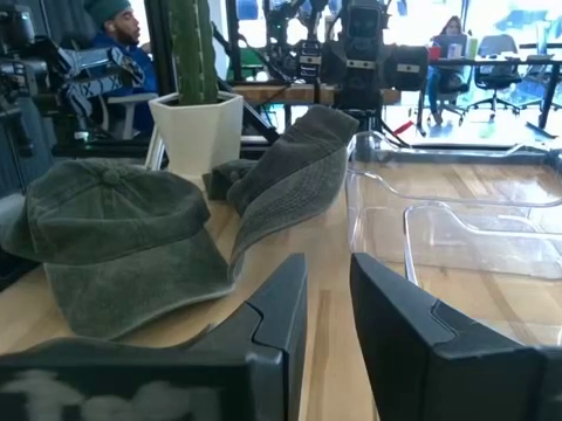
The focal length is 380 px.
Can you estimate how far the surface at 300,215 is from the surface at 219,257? 131 mm
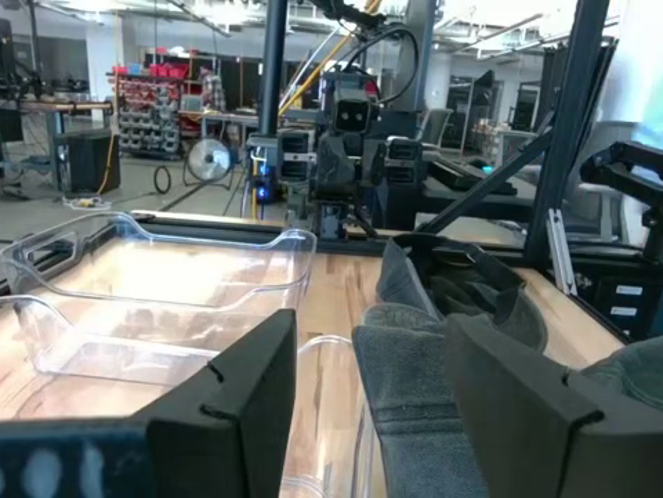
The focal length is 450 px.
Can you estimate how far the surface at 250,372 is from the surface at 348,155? 524 mm
